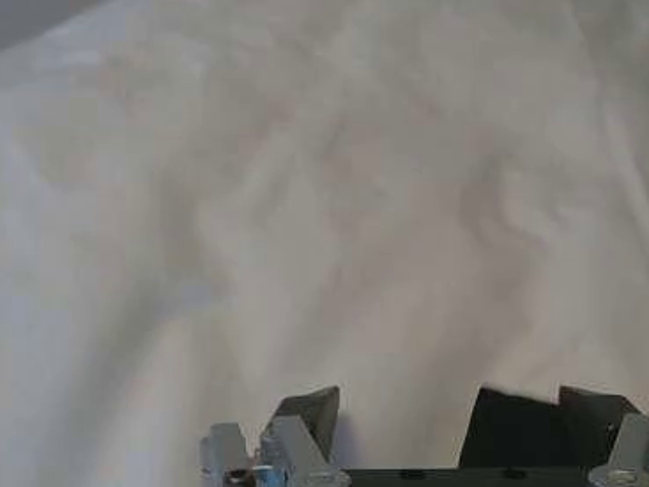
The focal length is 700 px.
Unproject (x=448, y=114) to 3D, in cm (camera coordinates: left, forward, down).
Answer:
(-8.3, 45.9, -8.6)

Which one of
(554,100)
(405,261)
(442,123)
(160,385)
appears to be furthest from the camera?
(554,100)

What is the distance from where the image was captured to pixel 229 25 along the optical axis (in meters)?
0.533

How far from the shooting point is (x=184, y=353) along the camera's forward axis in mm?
246

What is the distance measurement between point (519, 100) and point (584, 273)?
0.702 ft

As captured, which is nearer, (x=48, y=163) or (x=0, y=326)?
(x=0, y=326)

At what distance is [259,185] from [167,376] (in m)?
0.125

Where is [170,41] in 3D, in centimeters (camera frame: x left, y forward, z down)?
(10.2, 48.7, -13.6)

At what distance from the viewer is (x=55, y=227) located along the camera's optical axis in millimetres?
286

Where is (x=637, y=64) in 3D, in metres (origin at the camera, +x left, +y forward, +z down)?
(-0.293, 0.623, -0.168)

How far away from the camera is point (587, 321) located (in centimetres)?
28.9

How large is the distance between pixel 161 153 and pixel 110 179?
0.034m

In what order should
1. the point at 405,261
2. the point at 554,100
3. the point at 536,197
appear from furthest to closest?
1. the point at 554,100
2. the point at 536,197
3. the point at 405,261

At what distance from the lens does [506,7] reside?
689mm

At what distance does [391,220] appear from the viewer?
1.088 feet

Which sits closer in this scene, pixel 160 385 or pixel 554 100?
pixel 160 385

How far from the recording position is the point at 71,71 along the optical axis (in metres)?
0.419

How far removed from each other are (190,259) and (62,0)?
87.4cm

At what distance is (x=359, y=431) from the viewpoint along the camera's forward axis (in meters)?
0.232

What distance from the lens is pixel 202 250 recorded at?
291 millimetres

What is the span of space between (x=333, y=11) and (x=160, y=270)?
401 millimetres

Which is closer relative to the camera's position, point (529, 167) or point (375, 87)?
point (529, 167)

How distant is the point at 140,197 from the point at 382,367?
0.428ft
